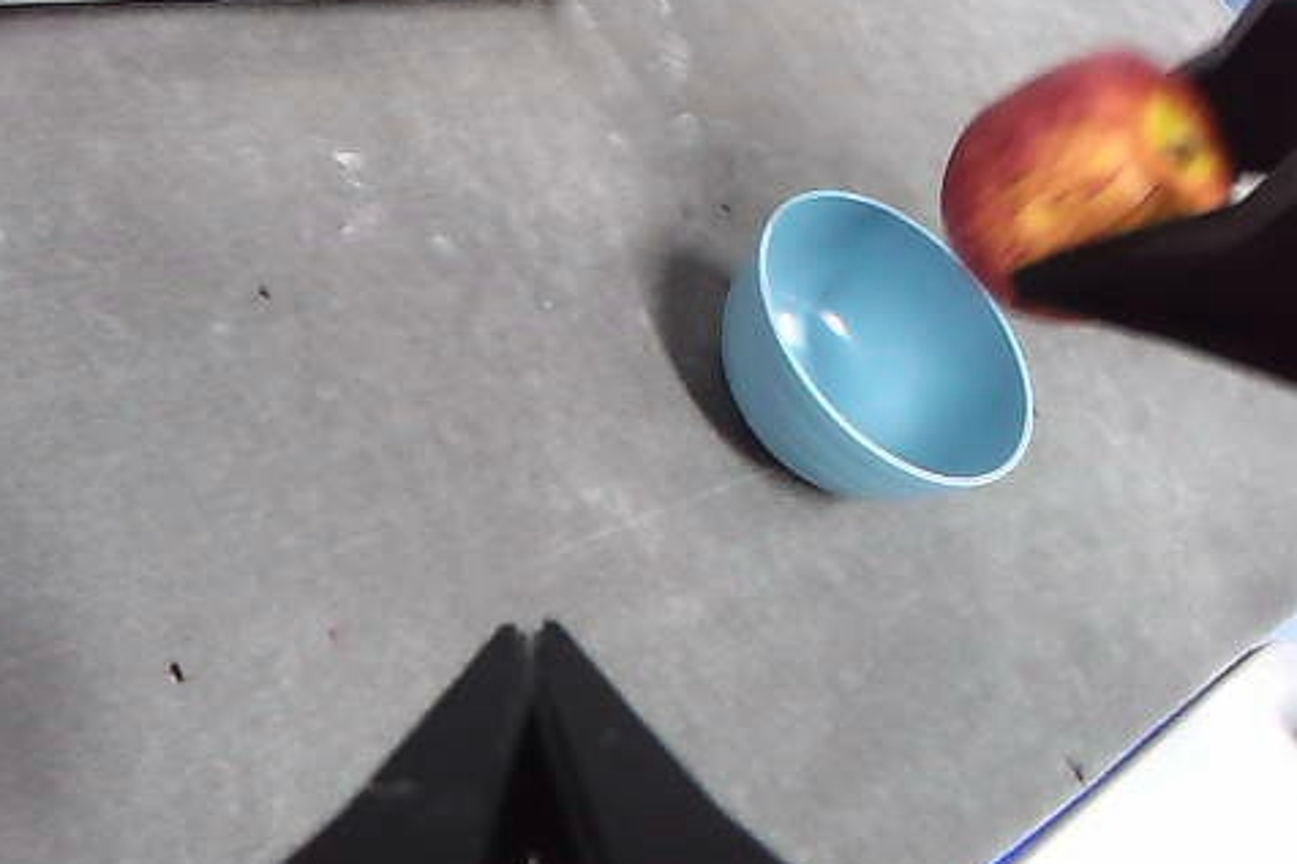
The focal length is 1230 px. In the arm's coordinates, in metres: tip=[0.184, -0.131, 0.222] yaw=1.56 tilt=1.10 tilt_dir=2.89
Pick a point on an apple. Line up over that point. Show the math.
Apple: at (1102, 151)
Going straight down, the gripper lands: below the image
Gap right in the image ≈ 0.157 m
Gap up in the image ≈ 0.170 m
Image right, in the arm's axes = (cos(yaw), sin(yaw)) = (cos(1.56), sin(1.56)) = (0.011, 1.000)
Image up, in the arm's axes = (-sin(yaw), cos(yaw)) = (-1.000, 0.011)
Move = gap right · image right + gap up · image up = 0.157 · (0.011, 1.000) + 0.170 · (-1.000, 0.011) = (-0.168, 0.159) m
New position = tip + move = (0.184, -0.131) + (-0.168, 0.159) = (0.016, 0.028) m
Distance to move = √((-0.168)² + 0.159²) = 0.231 m
Lined up before moving (within 0.02 m)? 0.231 ≥ 0.02, so no
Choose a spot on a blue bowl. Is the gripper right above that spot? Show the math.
Blue bowl: at (873, 363)
Going straight down, the gripper lands: below the image
Gap right in the image ≈ 0.238 m
Gap up in the image ≈ 0.257 m
Image right, in the arm's axes = (cos(yaw), sin(yaw)) = (cos(1.56), sin(1.56)) = (0.011, 1.000)
Image up, in the arm's axes = (-sin(yaw), cos(yaw)) = (-1.000, 0.011)
Move = gap right · image right + gap up · image up = 0.238 · (0.011, 1.000) + 0.257 · (-1.000, 0.011) = (-0.254, 0.241) m
New position = tip + move = (0.184, -0.131) + (-0.254, 0.241) = (-0.070, 0.110) m
Distance to move = √((-0.254)² + 0.241²) = 0.350 m
Lined up (within 0.02 m)? 0.350 ≥ 0.02, so no
